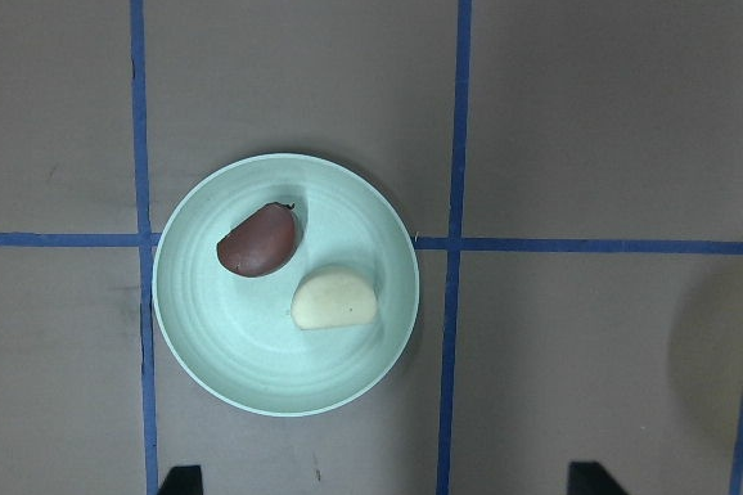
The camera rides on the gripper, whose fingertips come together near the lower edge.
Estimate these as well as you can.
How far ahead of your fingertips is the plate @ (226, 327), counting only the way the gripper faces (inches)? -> 12.3 in
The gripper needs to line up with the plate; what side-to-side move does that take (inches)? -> 3.9 in to the left
